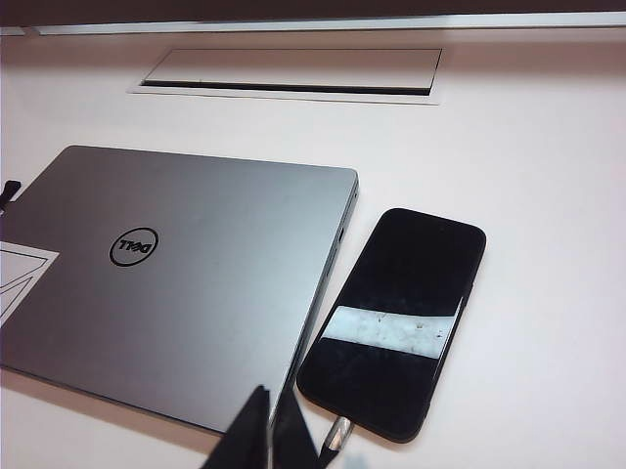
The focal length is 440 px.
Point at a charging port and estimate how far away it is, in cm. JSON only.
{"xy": [346, 418], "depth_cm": 26.6}
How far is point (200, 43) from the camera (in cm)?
63.8
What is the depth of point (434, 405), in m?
0.265
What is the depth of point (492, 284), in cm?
31.0
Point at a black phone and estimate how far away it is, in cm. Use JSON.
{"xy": [396, 317], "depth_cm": 29.6}
